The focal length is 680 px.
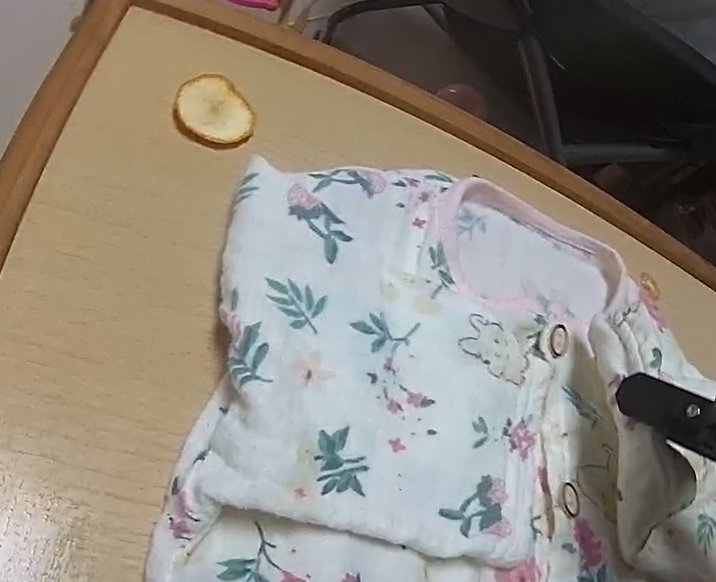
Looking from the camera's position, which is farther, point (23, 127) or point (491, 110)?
point (491, 110)

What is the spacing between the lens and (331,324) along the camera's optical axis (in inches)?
9.86

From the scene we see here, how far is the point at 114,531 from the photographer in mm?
186

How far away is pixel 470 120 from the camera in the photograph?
37.9 centimetres

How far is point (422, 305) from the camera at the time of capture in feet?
0.92

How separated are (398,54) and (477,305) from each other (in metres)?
1.05

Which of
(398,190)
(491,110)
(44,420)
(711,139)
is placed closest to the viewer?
(44,420)

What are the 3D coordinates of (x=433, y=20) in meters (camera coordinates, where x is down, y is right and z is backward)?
(-0.563, 0.145, -1.320)

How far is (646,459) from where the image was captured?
25.0cm

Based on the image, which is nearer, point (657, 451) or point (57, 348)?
point (57, 348)

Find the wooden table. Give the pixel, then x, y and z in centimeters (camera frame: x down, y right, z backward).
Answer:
(52, 329), at (0.9, -10.0, -20.9)

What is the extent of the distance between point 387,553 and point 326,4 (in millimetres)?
1179

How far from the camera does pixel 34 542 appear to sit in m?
0.17

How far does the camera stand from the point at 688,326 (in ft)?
1.36

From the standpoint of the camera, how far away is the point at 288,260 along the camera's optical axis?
0.820ft

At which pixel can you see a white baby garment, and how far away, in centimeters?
(397, 401), 25.1 centimeters

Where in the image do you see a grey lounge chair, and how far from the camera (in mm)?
(714, 29), 948 mm

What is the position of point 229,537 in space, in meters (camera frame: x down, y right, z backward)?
(0.070, -0.038, -0.186)

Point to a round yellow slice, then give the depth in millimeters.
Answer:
(212,111), 286 millimeters

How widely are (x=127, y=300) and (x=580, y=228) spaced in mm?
272

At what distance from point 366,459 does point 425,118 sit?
20.7 centimetres
